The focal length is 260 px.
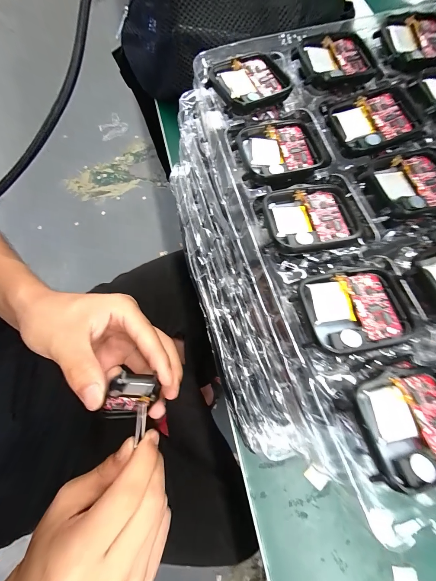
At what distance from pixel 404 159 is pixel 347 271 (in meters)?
0.075

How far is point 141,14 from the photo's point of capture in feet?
0.957

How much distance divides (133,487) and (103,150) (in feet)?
4.665

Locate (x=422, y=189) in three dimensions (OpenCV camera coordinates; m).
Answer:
(0.105, -0.052, 0.133)

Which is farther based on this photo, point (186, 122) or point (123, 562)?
point (186, 122)

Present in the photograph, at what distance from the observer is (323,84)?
0.158m

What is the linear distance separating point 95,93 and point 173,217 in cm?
70.3

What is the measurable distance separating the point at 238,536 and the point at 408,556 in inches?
14.87

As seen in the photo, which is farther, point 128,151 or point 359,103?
point 128,151

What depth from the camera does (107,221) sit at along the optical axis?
3.721ft

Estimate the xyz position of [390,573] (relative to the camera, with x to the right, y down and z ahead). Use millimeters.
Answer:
(126, 207, 188)

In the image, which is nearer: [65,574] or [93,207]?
[65,574]

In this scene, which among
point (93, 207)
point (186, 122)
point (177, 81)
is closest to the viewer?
point (186, 122)

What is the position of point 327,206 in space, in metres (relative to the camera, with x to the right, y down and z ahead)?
(0.057, -0.044, 0.135)

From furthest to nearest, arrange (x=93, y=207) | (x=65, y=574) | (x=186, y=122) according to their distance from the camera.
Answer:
(x=93, y=207)
(x=186, y=122)
(x=65, y=574)

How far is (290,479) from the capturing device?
210 millimetres

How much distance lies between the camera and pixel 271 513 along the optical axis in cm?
20.3

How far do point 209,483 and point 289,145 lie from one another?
1.866ft

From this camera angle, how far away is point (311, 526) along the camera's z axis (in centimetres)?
19.9

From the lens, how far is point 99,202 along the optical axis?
3.707 ft

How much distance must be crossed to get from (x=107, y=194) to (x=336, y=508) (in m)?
1.241

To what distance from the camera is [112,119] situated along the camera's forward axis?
47.70 inches

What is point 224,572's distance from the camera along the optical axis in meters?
0.767
